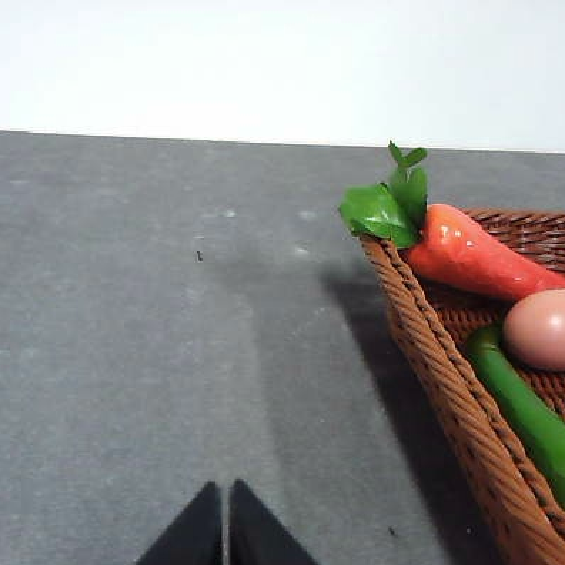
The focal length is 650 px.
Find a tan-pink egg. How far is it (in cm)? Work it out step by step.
Position in the image: (561, 327)
Edges: (561, 288), (561, 370)
Apparent size = 370 - 288 = 82 px
Actual size: about 4.4 cm
Depth = focal length * actual size / apparent size = 650 * 4.4 / 82 = 34.9 cm
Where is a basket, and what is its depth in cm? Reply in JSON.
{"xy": [514, 487], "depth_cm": 21.0}
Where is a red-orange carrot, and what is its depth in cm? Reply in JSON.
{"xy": [488, 258], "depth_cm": 36.4}
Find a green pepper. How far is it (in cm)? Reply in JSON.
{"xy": [548, 445], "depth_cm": 26.0}
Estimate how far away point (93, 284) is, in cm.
43.2
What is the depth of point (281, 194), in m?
0.59
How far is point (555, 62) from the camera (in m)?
0.71
